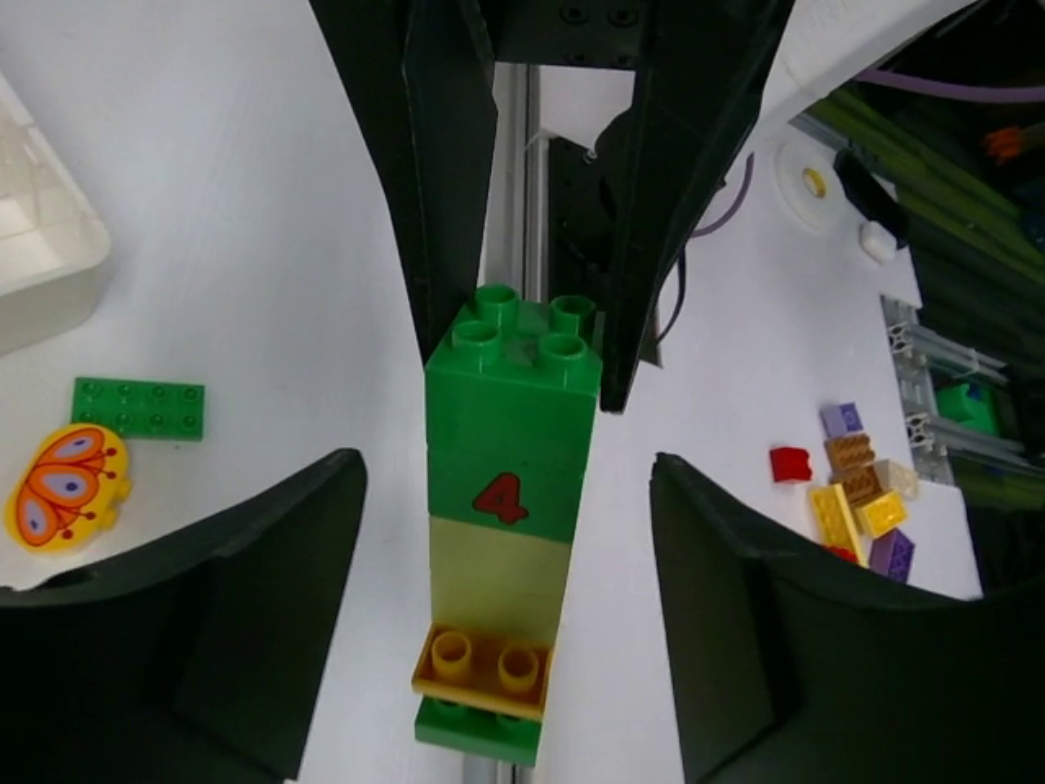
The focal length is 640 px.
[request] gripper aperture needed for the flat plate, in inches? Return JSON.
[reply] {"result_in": 1.2}
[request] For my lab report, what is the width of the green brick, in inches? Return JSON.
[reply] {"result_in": 1.2}
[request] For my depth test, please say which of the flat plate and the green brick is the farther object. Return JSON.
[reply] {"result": "flat plate"}
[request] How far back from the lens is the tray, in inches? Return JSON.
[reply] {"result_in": 13.8}
